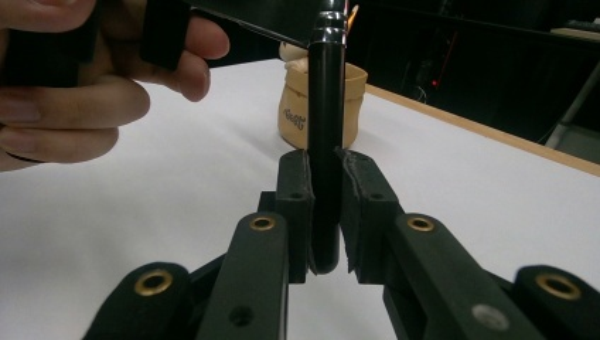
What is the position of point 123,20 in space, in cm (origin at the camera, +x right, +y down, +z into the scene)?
(-8.6, -7.3, 14.9)

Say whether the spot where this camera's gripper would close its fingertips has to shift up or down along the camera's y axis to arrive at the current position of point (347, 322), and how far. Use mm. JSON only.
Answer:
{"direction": "down", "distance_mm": 73}

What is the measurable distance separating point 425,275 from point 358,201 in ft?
0.076

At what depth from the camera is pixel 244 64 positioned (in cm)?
55.7

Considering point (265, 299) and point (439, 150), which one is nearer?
point (265, 299)

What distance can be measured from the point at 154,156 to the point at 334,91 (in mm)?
239

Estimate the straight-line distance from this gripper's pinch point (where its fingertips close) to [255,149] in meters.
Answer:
0.201

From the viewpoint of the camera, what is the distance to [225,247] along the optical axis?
0.197 metres

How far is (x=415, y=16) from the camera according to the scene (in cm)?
111.0

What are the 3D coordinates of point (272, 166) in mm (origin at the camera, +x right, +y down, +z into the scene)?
(-25, -3, 282)

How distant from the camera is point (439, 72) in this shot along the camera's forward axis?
6.035 feet

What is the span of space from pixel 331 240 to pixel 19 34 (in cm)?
14.2

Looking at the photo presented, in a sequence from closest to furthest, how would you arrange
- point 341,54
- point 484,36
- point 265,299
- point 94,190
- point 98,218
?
point 265,299
point 341,54
point 98,218
point 94,190
point 484,36

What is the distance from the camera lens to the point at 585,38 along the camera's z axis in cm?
82.5

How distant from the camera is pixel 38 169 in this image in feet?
0.807

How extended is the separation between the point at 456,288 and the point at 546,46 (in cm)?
112.9

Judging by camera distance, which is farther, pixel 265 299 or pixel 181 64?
pixel 181 64

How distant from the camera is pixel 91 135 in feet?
0.474

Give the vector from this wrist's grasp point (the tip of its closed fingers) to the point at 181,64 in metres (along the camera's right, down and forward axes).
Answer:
(-0.068, -0.060, 0.043)

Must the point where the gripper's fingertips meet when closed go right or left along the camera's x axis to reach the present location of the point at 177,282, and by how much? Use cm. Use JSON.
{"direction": "left", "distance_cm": 3.1}

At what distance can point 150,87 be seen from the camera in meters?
0.422

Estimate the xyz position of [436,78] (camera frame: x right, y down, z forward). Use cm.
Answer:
(83.1, -55.2, 185.3)

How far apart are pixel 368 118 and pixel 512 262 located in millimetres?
236

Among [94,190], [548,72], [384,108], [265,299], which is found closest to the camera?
[265,299]

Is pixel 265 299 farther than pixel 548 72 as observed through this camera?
No

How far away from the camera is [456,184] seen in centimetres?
28.0

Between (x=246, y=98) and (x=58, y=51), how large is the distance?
0.301 meters
